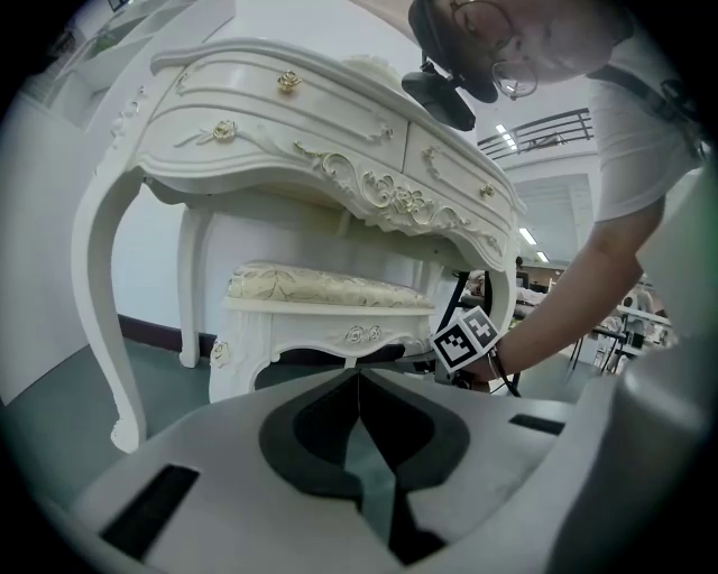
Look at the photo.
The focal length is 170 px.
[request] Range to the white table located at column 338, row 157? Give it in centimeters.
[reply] I'd estimate 18.4 cm.
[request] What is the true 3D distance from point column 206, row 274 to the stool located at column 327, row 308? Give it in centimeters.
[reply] The distance is about 52.5 cm.
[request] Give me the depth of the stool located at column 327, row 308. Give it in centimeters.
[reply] The depth is 19.6 cm.
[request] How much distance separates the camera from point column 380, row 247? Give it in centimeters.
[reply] Roughly 64.3 cm.
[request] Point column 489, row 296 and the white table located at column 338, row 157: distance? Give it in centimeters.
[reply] Close to 61.6 cm.
